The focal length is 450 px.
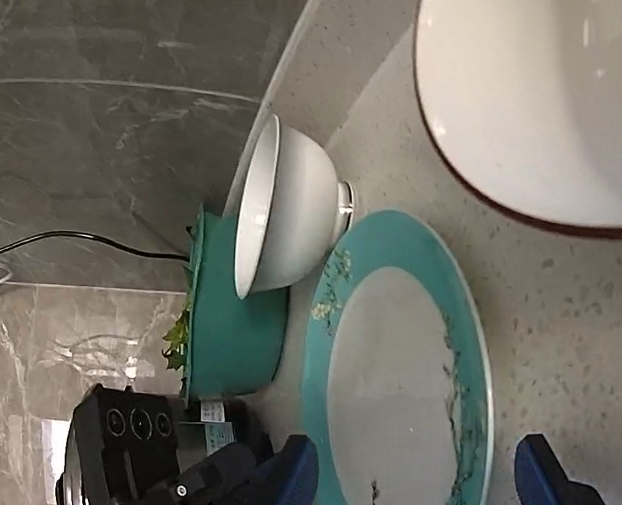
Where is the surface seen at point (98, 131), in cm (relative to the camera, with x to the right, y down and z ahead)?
(-18.6, -10.9, 34.6)

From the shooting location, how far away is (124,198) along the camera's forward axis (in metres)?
0.44

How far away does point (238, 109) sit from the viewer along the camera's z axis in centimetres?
33.9

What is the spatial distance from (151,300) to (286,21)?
0.51 m

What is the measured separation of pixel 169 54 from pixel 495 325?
27.6cm

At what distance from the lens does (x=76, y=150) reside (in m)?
0.36

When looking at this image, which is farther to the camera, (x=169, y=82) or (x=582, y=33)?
(x=169, y=82)

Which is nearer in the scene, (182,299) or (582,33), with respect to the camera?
(582,33)

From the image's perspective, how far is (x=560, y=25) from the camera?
12.3cm

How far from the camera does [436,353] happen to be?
0.553 ft

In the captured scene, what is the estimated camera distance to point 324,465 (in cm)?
26.3

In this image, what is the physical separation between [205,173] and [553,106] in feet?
1.11

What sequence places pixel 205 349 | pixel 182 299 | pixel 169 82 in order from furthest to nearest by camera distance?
pixel 182 299 → pixel 205 349 → pixel 169 82

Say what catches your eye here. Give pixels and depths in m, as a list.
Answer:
- steel pot (73, 481): 0.316 m

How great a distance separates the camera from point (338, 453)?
25.2 centimetres

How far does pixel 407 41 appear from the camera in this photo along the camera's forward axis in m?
0.25

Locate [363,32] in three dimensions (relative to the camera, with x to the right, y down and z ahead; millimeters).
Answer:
(25, -140, 257)

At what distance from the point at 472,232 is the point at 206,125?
263mm
